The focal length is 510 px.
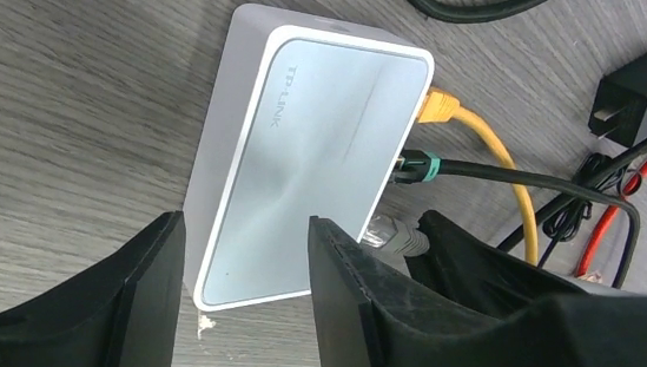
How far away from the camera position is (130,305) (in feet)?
0.260

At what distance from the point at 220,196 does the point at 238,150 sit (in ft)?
0.055

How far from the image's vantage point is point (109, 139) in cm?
14.4

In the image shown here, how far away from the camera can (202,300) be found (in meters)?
0.174

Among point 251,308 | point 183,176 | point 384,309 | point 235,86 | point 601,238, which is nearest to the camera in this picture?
point 384,309

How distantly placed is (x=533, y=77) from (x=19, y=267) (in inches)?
9.23

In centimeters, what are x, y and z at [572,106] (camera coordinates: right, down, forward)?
(13.2, -4.2, 29.2)

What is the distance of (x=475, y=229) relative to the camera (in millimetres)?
308

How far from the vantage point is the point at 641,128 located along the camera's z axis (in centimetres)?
29.0

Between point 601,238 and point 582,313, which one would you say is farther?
point 601,238

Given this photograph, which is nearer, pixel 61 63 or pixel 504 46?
pixel 61 63

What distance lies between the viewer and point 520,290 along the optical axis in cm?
23.2

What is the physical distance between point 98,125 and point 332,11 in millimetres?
83

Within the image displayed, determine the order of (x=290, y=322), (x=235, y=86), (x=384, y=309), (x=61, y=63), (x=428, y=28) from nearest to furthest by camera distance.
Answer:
(x=384, y=309), (x=61, y=63), (x=235, y=86), (x=428, y=28), (x=290, y=322)

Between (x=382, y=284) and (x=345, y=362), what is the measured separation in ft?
0.048

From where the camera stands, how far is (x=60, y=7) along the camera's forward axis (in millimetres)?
117

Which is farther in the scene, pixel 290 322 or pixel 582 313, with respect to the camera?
pixel 290 322

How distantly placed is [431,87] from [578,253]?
0.285m

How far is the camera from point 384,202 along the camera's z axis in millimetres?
242

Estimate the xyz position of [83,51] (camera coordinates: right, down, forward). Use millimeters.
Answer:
(-64, -35, 126)

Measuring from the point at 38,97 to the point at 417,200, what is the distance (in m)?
0.181

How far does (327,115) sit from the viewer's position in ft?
0.521

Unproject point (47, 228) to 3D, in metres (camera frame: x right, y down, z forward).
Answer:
(-0.085, 0.014, 0.148)
